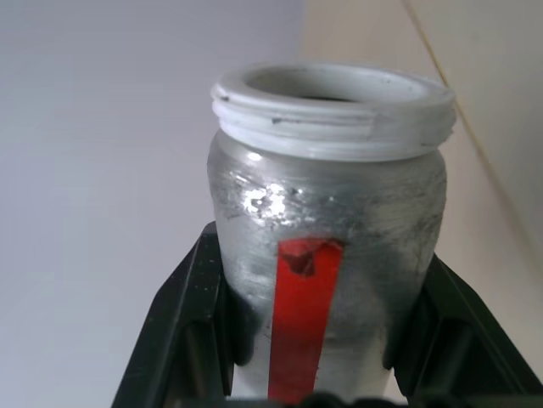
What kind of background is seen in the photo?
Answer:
The background is plain, pale grey on the left and cream or beige on the right.
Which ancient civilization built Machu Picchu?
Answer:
The Inca
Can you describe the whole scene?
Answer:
A close-up view shows a silvery, jar-shaped container with an open white rim between two black gripper fingers. A red strip runs down its front, and the shiny surface looks scuffed. Behind it are plain pale grey and cream areas, with a thin tan line crossing the cream part.
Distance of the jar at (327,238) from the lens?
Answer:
Approximately 54 millimetres
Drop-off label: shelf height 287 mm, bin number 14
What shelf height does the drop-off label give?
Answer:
The label gives a shelf height of 287 mm.
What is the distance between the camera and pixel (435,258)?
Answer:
Approximately 75 millimetres
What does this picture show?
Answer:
A silvery jar-like container with a white rim and a red vertical strip is held between two black gripper fingers.
